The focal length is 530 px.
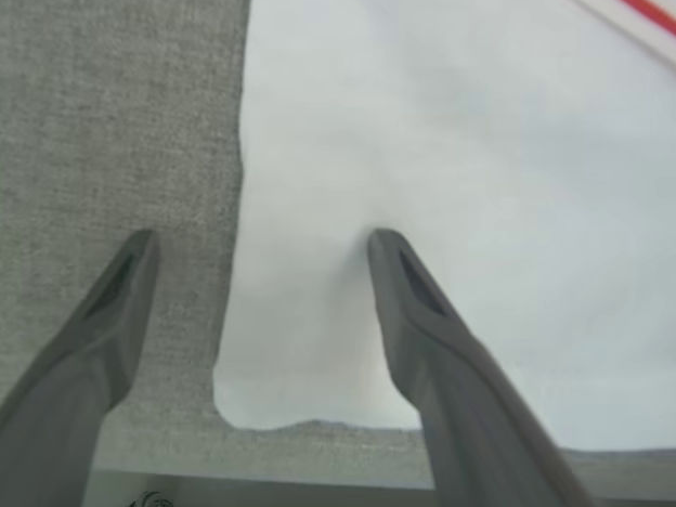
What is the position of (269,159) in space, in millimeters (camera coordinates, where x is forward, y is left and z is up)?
(97, 13, 18)

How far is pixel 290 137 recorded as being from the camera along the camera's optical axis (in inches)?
3.81

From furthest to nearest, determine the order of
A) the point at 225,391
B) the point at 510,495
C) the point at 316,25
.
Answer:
the point at 225,391 → the point at 316,25 → the point at 510,495

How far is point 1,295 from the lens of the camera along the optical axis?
0.09 metres

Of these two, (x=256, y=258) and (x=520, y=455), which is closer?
(x=520, y=455)

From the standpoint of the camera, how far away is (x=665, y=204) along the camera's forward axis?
0.12 m

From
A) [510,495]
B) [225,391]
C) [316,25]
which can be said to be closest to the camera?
[510,495]

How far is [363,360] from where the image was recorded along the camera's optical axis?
0.395 ft

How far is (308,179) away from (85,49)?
46 millimetres

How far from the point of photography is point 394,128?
101 mm

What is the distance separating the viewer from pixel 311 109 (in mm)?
96

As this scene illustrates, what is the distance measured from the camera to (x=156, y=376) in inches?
4.34

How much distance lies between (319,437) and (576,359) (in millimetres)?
62

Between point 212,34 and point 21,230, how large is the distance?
0.162 ft

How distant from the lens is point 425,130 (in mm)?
102

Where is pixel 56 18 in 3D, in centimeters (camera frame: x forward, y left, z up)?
(7.7, 4.6, 3.8)

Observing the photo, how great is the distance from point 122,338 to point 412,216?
0.06 m

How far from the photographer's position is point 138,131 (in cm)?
8.6

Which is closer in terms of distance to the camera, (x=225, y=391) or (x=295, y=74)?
(x=295, y=74)

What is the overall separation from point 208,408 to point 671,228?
0.11 meters

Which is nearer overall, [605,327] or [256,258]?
[256,258]

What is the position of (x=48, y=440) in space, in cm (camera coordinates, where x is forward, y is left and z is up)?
(6.3, 3.6, -2.3)

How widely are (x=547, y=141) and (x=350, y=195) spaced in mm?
41
